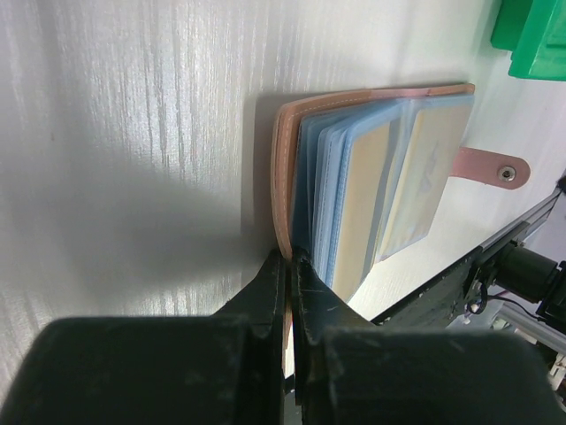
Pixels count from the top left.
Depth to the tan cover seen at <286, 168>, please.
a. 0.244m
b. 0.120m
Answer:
b
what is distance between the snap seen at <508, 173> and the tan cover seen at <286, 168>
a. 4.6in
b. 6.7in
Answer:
b
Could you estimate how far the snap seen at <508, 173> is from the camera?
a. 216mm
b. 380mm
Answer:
a
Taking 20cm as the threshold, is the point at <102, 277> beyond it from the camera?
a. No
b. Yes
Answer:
a
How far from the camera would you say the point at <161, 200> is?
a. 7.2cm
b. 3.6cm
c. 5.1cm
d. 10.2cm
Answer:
d
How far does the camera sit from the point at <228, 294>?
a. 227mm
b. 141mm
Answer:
b
